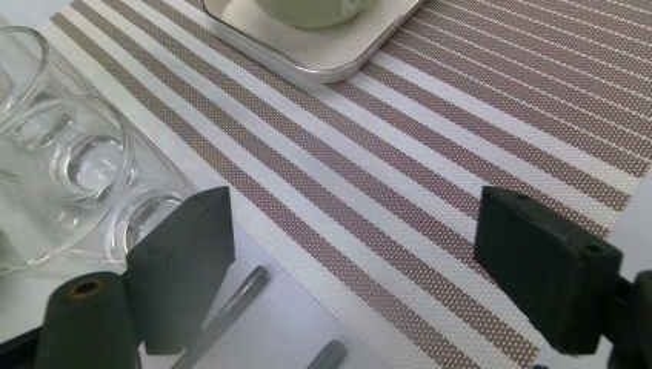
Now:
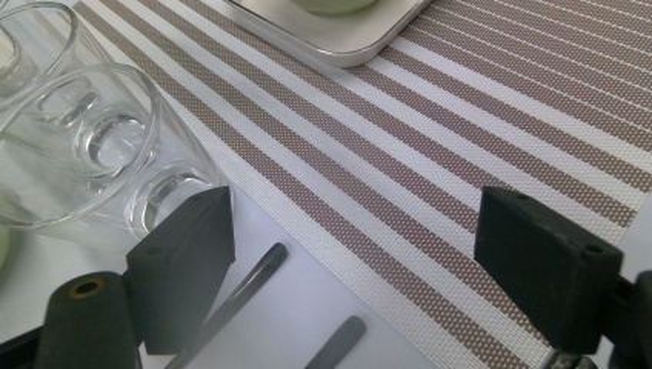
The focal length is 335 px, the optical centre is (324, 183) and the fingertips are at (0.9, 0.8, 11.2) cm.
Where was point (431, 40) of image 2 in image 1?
[412, 55]
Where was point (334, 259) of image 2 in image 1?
[315, 281]
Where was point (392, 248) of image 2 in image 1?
[373, 270]
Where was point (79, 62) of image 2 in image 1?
[55, 80]
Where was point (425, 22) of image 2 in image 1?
[406, 36]
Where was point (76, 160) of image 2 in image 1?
[54, 184]
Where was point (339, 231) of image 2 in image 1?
[320, 253]
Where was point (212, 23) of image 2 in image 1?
[194, 37]
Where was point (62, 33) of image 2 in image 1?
[35, 54]
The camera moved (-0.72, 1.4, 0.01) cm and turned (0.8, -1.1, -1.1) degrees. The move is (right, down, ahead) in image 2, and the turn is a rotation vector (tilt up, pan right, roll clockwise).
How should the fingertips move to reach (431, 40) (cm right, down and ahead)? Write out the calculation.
Same point in image 1: (412, 55)
Lens distortion: small
With the camera's turn undone = (412, 55) rotated by (-0.8, 1.1, 1.1) degrees = (421, 61)
Disparity in y = 61 - 40 = 21 px
Pixels from centre = 61 - 183 = -122 px
Depth = (focal length * move down - pixels from centre * move ahead) / disparity = (335 * 1.4 - (-122) * 0.01) / 21 = (469 - (-1.22)) / 21 = 470.22 / 21 = 22.4 cm
Right of the camera = (x - centre x) * depth / focal length = (431 - 324) * 22.4 / 335 = 7.2 cm
Down from the camera = (y - centre y) * depth / focal length = (40 - 183) * 22.4 / 335 = -9.6 cm
Offset = (right, down, depth) - fingertips = (7.2, -9.6, 22.4) - (0.9, 0.8, 11.2) = (6.3, -10.4, 11.2) cm
If I closed now, would that point be between the fingertips? no
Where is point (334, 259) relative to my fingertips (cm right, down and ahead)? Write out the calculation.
Same point in image 1: (315, 281)
Lens distortion: small
With the camera's turn undone = (315, 281) rotated by (-0.8, 1.1, 1.1) degrees = (319, 286)
Disparity in y = 286 - 259 = 27 px
Pixels from centre = 286 - 183 = 103 px
Depth = (focal length * move down - pixels from centre * move ahead) / disparity = (335 * 1.4 - 103 * 0.01) / 27 = (469 - 1.03) / 27 = 467.97 / 27 = 17.3 cm
Right of the camera = (x - centre x) * depth / focal length = (334 - 324) * 17.3 / 335 = 0.5 cm
Down from the camera = (y - centre y) * depth / focal length = (259 - 183) * 17.3 / 335 = 3.9 cm
Offset = (right, down, depth) - fingertips = (0.5, 3.9, 17.3) - (0.9, 0.8, 11.2) = (-0.4, 3.1, 6.1) cm
If I closed now, would that point be between the fingertips? no
